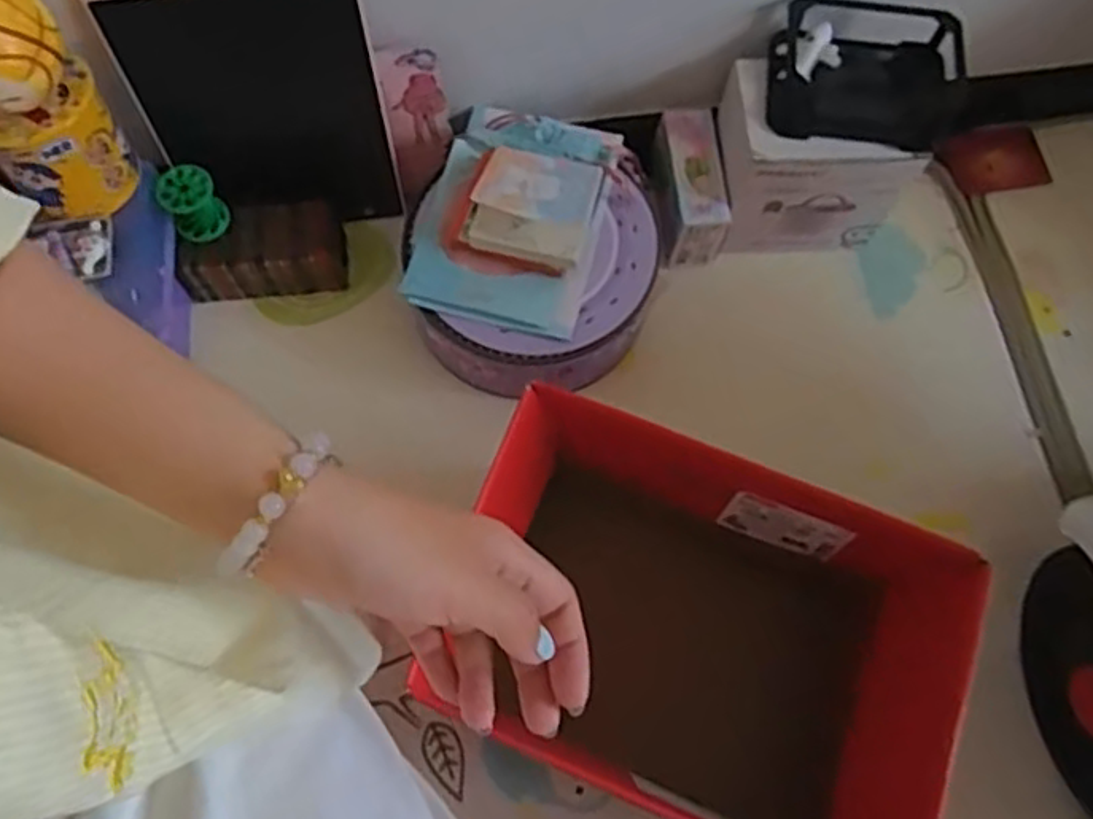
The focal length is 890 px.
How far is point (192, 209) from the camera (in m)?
0.732
